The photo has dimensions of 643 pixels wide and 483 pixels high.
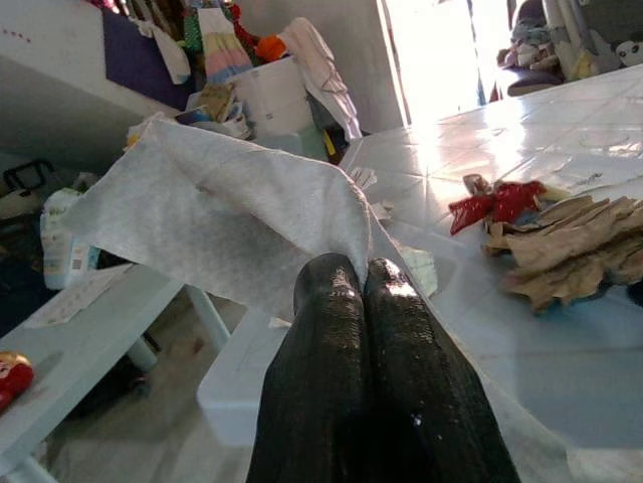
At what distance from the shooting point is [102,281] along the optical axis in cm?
127.8

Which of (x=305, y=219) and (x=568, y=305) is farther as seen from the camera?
(x=568, y=305)

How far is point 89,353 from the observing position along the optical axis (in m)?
0.92

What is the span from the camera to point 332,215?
0.332ft

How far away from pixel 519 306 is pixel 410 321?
229 millimetres

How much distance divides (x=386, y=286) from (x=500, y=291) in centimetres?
23.6

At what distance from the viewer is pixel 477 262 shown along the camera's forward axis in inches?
12.95

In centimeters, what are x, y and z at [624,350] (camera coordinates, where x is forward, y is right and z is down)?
(21.4, 15.7, 5.7)

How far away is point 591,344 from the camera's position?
0.22m

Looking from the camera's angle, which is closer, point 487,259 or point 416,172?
point 487,259

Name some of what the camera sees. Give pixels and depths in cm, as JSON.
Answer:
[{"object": "white tissue", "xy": [216, 216], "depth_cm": 11.8}]

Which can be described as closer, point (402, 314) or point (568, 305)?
point (402, 314)

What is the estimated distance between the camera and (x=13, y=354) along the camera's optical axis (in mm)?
869

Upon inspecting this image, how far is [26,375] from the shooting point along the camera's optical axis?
0.86m

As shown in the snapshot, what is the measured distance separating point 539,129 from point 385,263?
0.61 meters

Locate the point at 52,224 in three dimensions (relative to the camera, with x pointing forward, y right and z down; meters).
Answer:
(1.459, -0.978, -0.061)

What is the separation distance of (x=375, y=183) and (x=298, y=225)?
0.51m

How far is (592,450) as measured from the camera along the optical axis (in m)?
0.19
